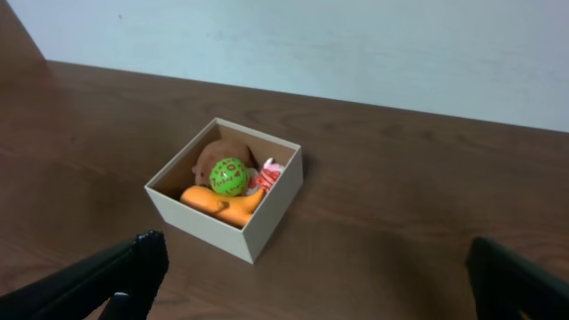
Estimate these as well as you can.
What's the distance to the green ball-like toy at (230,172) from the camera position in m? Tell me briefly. 0.518 m.
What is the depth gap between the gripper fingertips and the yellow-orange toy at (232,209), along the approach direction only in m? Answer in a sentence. That'd be 0.346 m.
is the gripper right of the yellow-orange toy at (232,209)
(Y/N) Y
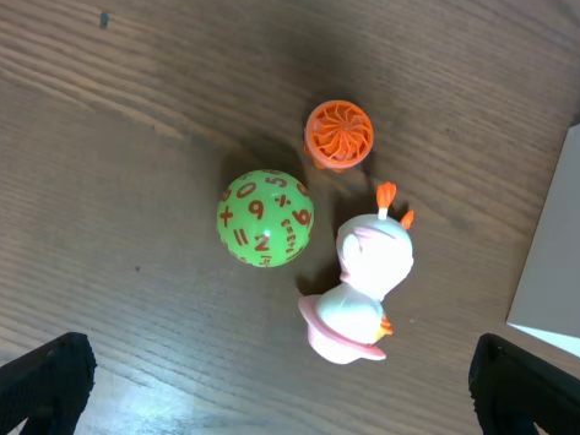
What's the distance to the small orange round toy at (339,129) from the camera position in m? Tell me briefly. 0.296 m.
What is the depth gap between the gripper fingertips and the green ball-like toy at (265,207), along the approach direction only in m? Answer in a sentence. That'd be 0.148 m.
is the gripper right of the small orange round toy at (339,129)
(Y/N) N
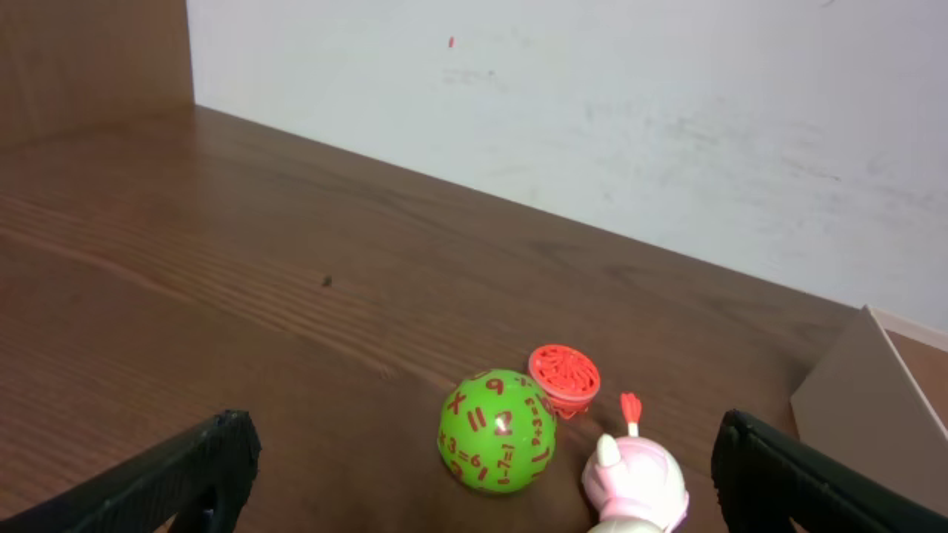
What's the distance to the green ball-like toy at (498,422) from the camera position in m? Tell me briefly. 0.240 m.
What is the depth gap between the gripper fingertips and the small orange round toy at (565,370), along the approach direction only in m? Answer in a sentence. That'd be 0.202 m.
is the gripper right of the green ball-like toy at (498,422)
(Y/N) N
